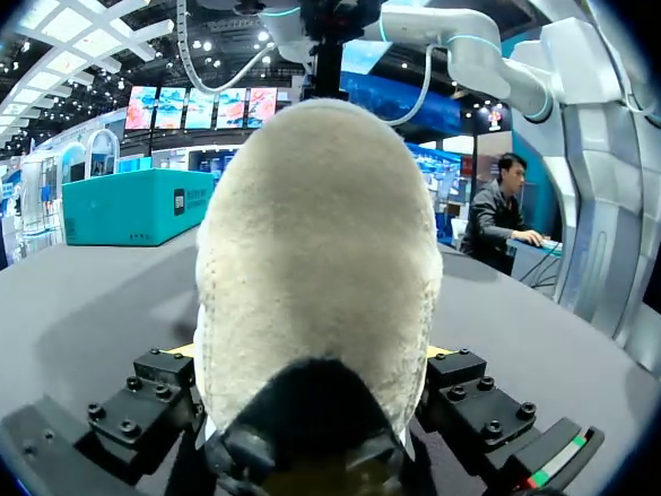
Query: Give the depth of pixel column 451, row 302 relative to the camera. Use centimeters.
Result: 23.5 centimeters
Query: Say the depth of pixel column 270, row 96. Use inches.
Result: 169.7 inches
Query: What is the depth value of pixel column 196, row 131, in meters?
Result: 4.202 meters
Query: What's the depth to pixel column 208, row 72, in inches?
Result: 144.0 inches
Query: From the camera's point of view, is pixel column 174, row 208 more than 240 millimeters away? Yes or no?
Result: Yes
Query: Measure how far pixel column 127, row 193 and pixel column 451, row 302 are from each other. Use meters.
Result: 0.523 meters
